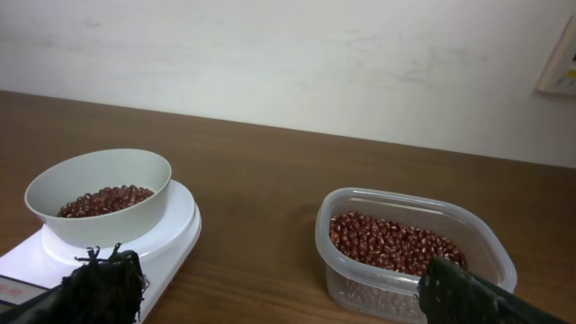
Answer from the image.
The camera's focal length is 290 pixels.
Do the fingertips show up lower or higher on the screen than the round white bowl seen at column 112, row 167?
The fingertips are lower in the photo.
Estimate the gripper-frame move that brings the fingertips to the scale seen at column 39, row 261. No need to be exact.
It's 23 centimetres left, 12 centimetres down and 13 centimetres forward in the gripper's frame.
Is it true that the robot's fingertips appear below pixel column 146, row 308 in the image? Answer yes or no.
No.
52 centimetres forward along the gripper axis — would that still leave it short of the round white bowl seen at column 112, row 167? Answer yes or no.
no
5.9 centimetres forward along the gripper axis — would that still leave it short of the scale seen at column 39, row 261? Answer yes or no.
yes
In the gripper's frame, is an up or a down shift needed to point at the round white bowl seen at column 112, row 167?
Move the gripper down.
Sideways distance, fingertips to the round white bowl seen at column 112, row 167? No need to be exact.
Approximately 19 centimetres left.
